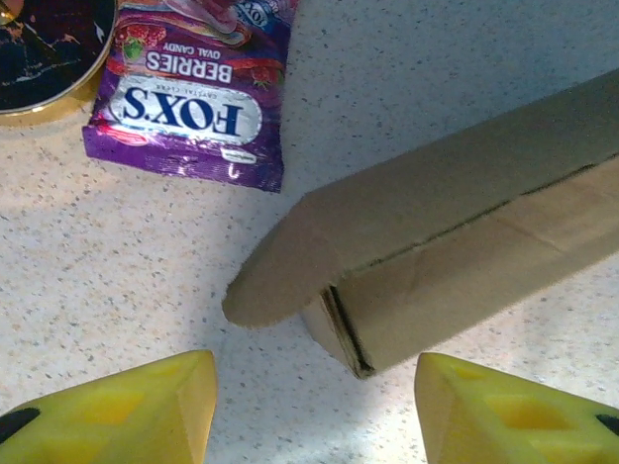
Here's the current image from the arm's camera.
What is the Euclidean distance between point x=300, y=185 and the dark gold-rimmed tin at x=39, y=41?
Around 20 cm.
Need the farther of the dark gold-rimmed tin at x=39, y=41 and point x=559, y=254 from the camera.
The dark gold-rimmed tin at x=39, y=41 is the farther one.
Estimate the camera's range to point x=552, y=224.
Around 13 cm.
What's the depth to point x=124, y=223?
The camera is 27 cm from point x=124, y=223.
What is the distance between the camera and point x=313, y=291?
9 cm or so.
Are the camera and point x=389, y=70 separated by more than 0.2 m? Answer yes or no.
Yes
